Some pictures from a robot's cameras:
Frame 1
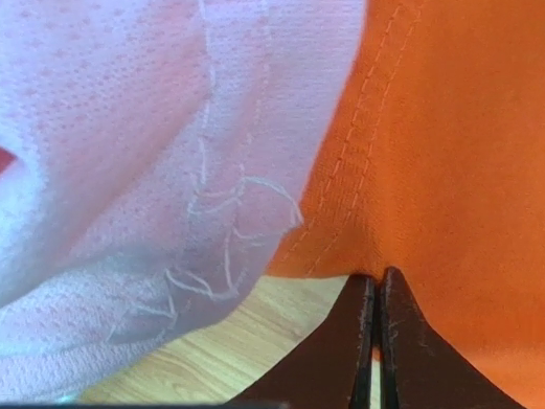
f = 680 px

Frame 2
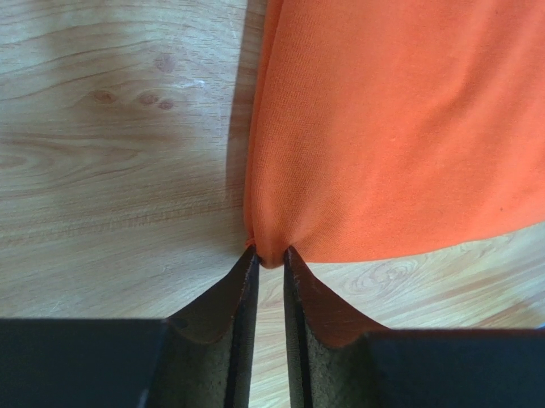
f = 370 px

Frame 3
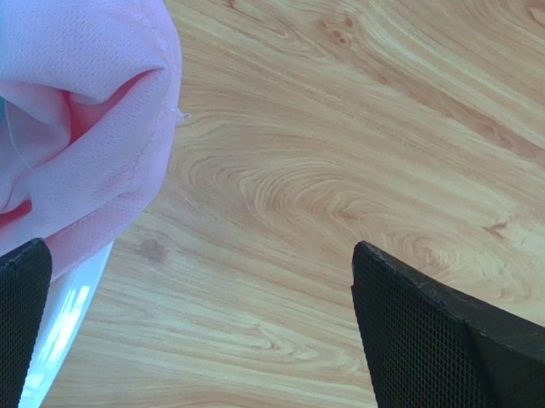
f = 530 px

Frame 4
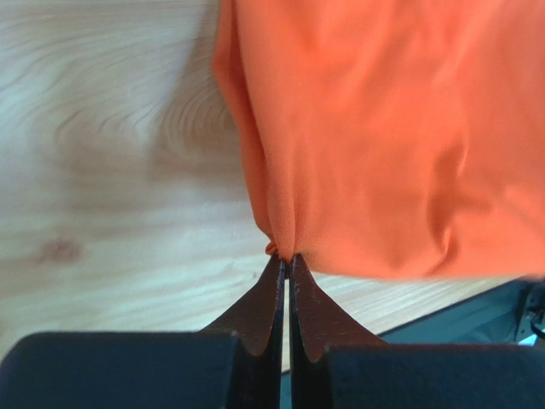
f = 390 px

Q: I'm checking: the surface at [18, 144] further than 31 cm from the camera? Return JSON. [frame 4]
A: {"answer": false}
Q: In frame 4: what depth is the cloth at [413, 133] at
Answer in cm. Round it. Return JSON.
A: {"answer_cm": 23}
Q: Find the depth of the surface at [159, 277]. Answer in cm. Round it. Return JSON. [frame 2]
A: {"answer_cm": 14}
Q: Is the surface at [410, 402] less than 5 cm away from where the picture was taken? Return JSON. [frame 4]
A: {"answer": true}
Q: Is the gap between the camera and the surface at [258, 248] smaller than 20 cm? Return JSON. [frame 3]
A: {"answer": false}
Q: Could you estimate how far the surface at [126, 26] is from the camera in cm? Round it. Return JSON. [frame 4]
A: {"answer_cm": 16}
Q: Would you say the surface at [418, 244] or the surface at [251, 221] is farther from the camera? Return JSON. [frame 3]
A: {"answer": "surface at [418, 244]"}
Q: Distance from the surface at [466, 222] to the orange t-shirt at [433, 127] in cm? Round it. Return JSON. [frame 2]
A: {"answer_cm": 6}
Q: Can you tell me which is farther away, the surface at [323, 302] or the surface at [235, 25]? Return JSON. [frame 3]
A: {"answer": "surface at [323, 302]"}
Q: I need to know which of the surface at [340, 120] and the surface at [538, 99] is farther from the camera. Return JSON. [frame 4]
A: {"answer": "surface at [538, 99]"}
